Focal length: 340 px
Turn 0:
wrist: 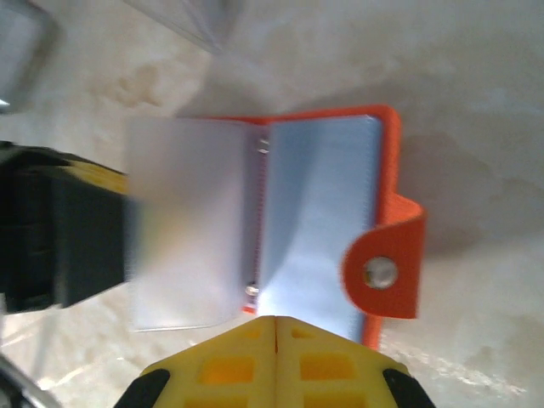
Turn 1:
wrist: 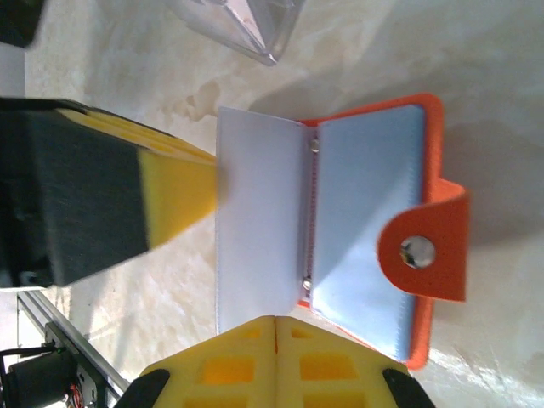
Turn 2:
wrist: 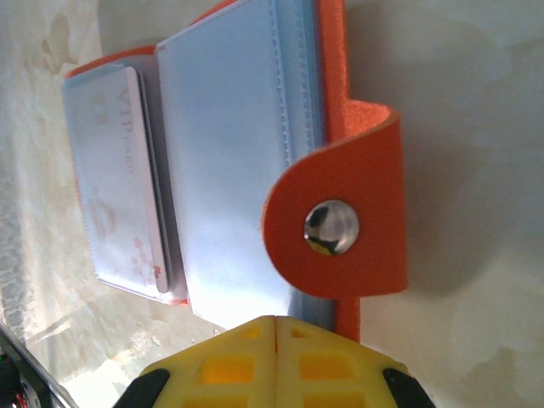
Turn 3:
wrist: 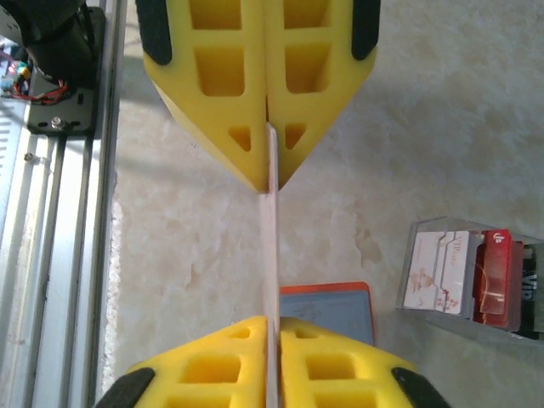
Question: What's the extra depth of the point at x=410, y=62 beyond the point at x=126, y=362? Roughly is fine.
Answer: 18 cm

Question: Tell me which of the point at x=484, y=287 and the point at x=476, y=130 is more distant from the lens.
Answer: The point at x=476, y=130

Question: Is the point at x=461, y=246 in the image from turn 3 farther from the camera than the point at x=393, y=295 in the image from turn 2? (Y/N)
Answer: Y

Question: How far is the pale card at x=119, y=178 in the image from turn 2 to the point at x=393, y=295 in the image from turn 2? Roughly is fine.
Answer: 11 cm

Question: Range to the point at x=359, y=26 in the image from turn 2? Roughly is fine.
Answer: 8 cm

